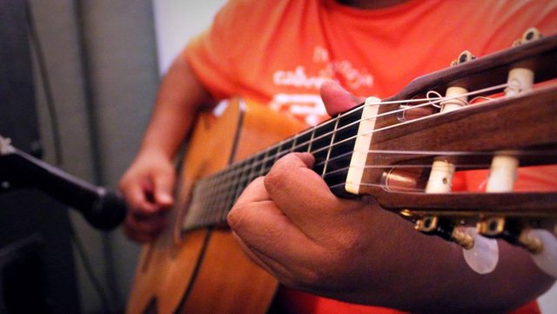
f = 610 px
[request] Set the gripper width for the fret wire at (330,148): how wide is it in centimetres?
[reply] ~0.2 cm
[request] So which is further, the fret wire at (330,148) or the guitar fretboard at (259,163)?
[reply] the guitar fretboard
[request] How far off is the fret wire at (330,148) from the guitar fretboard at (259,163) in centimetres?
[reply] ~12.8 cm
